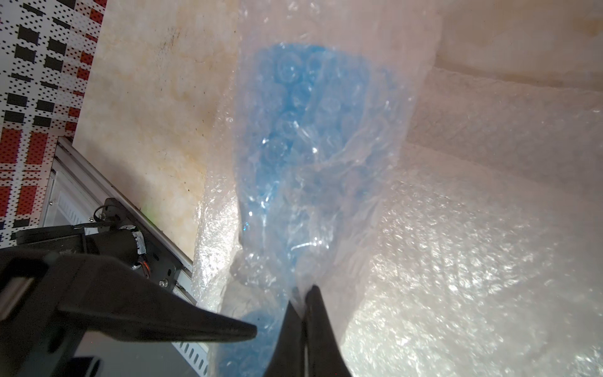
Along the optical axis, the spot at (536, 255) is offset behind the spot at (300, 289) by 0.073 m.
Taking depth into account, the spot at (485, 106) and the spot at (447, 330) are 0.180 m apart.
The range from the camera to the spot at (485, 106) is 0.177 m.
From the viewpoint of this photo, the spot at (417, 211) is 0.192 m away.
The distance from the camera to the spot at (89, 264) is 0.086 m.
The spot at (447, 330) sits 0.181 m from the camera.
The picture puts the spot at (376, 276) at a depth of 0.207 m.
